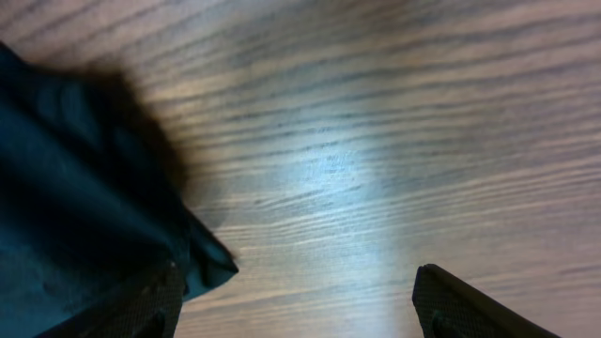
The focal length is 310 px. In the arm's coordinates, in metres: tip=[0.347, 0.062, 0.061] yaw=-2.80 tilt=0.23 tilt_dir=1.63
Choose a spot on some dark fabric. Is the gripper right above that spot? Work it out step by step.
Dark fabric: at (84, 163)
Going straight down, the gripper lands at: (307, 153)
Error right in the image ≈ -0.081 m
Error up in the image ≈ 0.018 m (measured in the arm's xy plane; from this camera angle, the point appears below the landing spot)
Image right, in the arm's axes = (cos(yaw), sin(yaw)) = (cos(-2.80), sin(-2.80)) = (-0.942, -0.335)
Image up, in the arm's axes = (-sin(yaw), cos(yaw)) = (0.335, -0.942)
Move = error right × image right + error up × image up = -0.081 × (-0.942, -0.335) + 0.018 × (0.335, -0.942) = (0.082, 0.010) m
Target = tip + move = (0.347, 0.062) + (0.082, 0.010) = (0.429, 0.072) m
Length of the move = √(0.082² + 0.010²) = 0.083 m
Lined up (within 0.02 m)? 0.083 ≥ 0.02, so no
